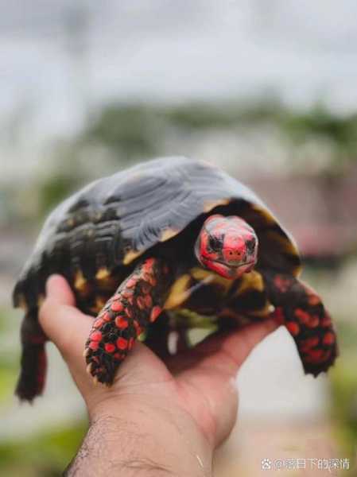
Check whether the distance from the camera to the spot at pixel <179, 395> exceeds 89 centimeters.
No
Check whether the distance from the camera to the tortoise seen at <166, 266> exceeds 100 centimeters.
No
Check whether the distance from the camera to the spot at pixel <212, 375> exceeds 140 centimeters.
No
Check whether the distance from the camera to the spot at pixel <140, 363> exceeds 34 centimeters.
Yes
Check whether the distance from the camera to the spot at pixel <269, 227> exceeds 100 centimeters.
No
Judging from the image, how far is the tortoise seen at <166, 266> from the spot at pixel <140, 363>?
About 5.8 centimeters
